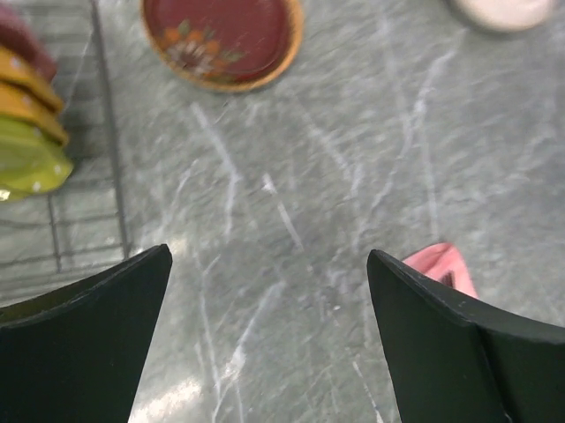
depth of point x=491, y=272
0.450 meters.

whether point x=137, y=130 is farther from the viewer than point x=425, y=114
No.

For point x=500, y=128 and point x=216, y=410, which is farther from the camera?
Point x=500, y=128.

Is the camera more than 0.7 meters away from point x=229, y=213?
No.

Quick one: depth of point x=174, y=164?
0.376 meters.

Estimate, in the real 3D scene, the distance from point x=500, y=128 to point x=216, y=410.
0.511 meters.

